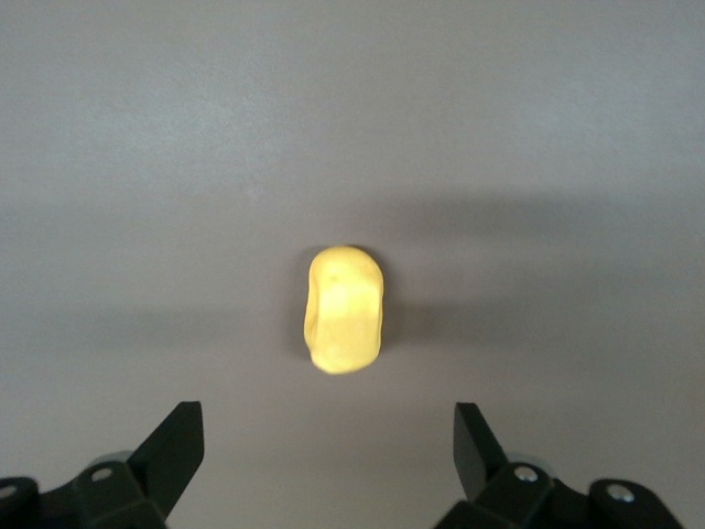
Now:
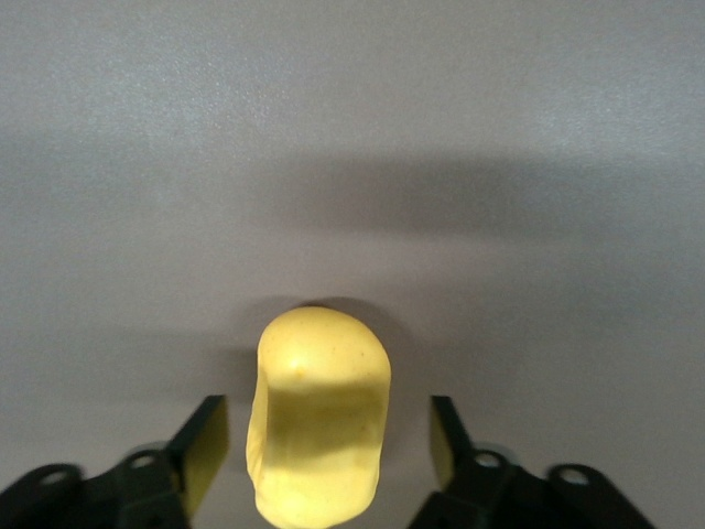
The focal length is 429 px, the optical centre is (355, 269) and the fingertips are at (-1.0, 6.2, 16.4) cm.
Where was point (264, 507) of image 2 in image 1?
[317, 355]
